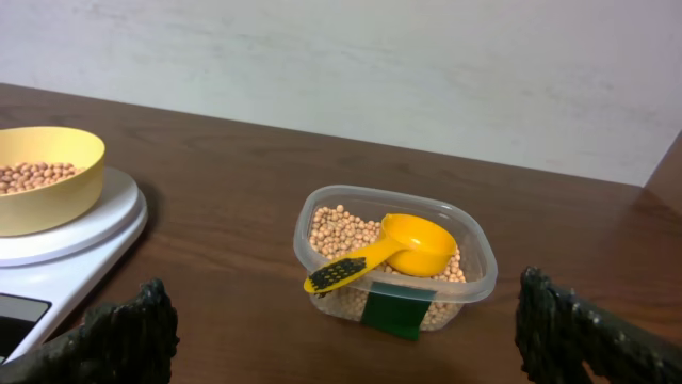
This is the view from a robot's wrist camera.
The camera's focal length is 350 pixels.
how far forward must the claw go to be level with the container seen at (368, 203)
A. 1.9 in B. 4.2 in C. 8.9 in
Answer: C
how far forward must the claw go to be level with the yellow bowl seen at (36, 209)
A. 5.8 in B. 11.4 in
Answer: A
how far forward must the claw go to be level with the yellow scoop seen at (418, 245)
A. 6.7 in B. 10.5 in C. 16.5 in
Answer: A
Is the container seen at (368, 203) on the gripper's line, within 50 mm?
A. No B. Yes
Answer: A
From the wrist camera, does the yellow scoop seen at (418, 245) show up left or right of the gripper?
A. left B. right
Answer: B
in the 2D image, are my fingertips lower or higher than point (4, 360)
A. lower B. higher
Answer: B
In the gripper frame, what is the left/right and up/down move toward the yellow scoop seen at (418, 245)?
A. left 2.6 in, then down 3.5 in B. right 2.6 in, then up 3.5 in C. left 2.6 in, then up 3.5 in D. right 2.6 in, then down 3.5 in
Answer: D
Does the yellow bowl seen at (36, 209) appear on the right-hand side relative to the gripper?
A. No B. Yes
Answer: A
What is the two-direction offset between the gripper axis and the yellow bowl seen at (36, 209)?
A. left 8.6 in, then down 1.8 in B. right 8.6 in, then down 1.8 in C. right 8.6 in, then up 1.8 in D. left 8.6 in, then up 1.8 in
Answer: A
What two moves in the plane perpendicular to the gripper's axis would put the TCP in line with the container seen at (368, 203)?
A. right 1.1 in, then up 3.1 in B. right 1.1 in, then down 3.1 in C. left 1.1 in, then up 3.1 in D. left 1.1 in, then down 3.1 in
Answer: B
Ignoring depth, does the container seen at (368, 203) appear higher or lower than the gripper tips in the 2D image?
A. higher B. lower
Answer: A
